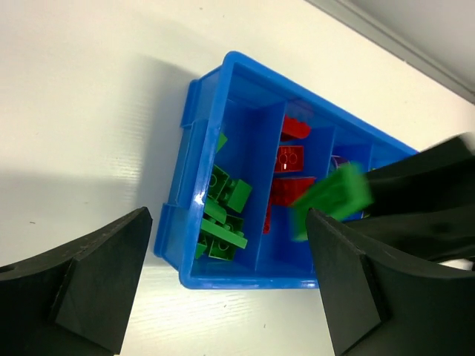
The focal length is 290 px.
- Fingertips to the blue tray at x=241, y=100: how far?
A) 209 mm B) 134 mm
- A
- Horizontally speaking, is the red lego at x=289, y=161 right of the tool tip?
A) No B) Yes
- B
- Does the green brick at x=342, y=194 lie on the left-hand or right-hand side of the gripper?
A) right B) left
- A
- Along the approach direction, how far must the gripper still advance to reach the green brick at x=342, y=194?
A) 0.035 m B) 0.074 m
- A
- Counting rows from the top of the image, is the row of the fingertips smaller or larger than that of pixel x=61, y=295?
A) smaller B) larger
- A
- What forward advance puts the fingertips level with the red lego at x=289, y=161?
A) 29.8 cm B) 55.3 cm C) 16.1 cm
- C
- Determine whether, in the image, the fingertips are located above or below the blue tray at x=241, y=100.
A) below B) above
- A
